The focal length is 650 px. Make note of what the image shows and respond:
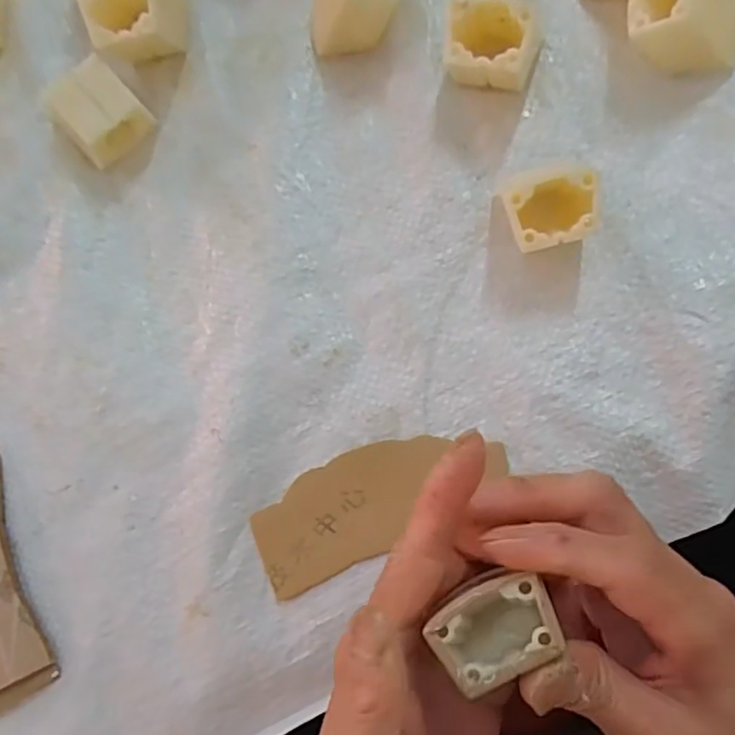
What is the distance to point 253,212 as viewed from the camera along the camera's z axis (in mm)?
318

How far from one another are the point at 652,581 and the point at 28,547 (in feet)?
0.904

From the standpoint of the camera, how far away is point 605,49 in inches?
12.08

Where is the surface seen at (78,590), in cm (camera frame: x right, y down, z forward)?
(-13.4, 10.5, 29.3)

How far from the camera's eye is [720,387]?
10.00 inches

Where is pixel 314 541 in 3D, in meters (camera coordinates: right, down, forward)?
(-0.023, 0.078, 0.273)

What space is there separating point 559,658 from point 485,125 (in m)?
0.232

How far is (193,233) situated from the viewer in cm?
32.8

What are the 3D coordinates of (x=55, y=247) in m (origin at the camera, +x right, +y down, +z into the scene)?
(-0.147, -0.051, 0.333)

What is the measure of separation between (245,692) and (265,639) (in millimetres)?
25

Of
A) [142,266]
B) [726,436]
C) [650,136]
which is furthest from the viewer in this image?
[142,266]

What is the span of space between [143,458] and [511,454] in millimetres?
167

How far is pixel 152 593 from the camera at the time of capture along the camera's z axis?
283mm

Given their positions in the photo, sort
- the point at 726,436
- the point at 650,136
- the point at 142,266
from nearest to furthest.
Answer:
the point at 726,436
the point at 650,136
the point at 142,266

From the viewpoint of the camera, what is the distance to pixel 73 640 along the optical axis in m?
0.286

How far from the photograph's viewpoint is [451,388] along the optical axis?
28.2cm

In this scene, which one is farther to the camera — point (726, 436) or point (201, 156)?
point (201, 156)

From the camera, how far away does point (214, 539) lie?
0.918 feet

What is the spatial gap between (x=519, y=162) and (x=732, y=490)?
16.7 centimetres

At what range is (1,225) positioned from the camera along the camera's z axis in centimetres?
34.0

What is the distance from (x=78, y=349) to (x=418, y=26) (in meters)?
0.214

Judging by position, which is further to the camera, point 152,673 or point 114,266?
point 114,266

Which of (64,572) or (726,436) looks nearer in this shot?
(726,436)
